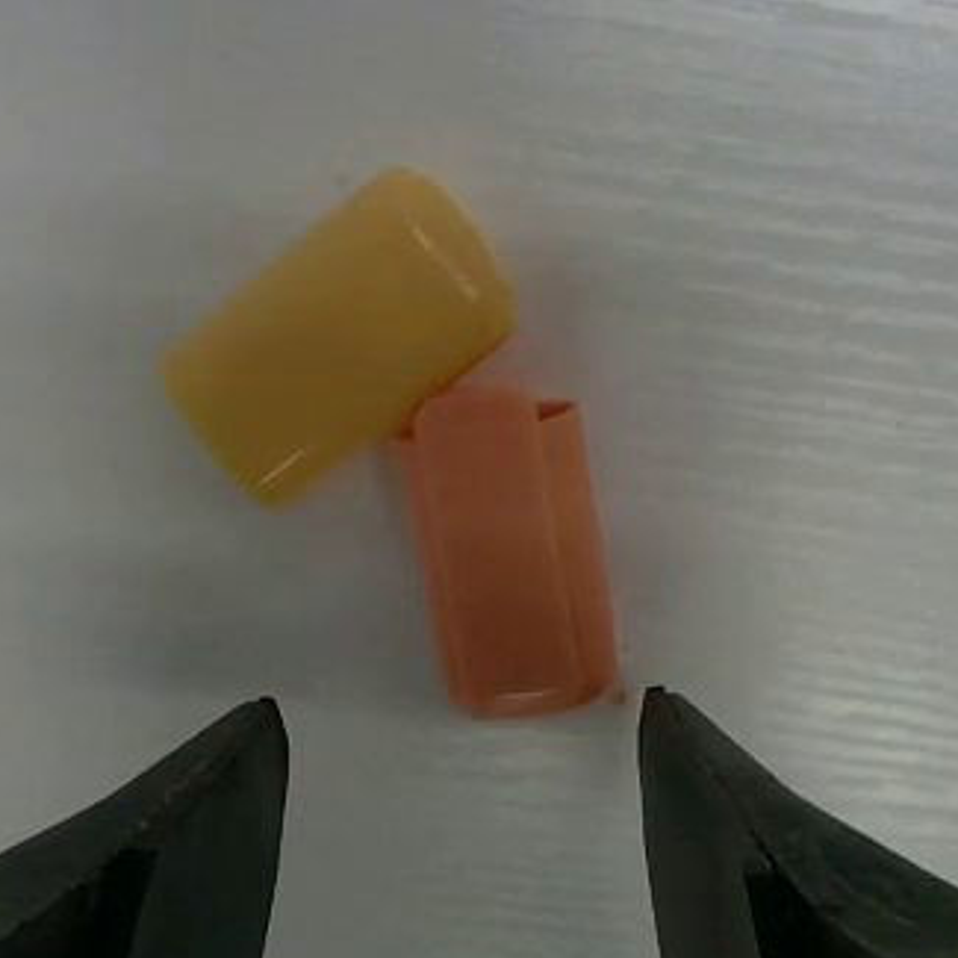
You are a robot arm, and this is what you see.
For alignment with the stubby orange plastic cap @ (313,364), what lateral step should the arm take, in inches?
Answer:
Roughly 0.7 in to the left.
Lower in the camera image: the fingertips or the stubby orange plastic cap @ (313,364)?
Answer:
In the camera image, the fingertips appear lower than the stubby orange plastic cap @ (313,364).
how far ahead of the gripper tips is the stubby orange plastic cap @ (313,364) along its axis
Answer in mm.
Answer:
The stubby orange plastic cap @ (313,364) is 25 mm ahead.
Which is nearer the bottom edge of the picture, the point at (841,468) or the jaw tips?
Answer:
The jaw tips are nearer the bottom of the picture than the point at (841,468).
